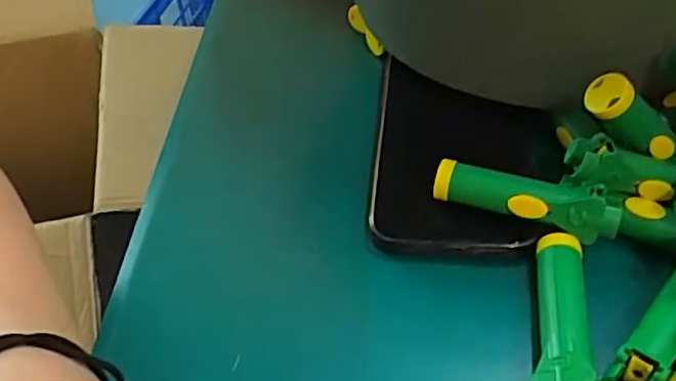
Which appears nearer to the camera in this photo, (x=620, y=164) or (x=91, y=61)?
(x=620, y=164)

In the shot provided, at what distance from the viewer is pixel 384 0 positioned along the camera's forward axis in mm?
360

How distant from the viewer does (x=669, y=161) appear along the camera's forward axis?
0.30m

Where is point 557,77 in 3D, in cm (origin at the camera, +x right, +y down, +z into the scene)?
(10.8, -5.5, 32.1)

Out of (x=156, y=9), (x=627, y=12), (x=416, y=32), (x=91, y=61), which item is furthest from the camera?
(x=156, y=9)

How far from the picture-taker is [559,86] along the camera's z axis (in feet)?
1.06

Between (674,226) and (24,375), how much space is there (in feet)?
0.85

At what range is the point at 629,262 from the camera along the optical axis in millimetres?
300

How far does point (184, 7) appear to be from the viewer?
4.740ft

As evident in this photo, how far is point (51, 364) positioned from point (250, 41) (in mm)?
411

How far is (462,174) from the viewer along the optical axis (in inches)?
11.94

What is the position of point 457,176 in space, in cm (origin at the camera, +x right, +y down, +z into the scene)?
(5.5, -0.6, 30.4)

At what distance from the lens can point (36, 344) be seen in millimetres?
171

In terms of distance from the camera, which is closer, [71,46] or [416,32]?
[416,32]

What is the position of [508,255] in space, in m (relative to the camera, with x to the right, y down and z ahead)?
(0.078, 0.030, 0.299)

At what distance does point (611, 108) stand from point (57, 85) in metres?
0.72

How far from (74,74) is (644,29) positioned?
721 mm

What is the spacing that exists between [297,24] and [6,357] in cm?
40.6

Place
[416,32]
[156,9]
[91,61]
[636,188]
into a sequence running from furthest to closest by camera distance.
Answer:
[156,9], [91,61], [416,32], [636,188]

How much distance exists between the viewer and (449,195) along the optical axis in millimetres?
306

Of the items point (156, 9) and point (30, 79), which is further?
point (156, 9)

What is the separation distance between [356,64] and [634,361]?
0.37 meters

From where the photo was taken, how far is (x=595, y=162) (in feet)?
0.94
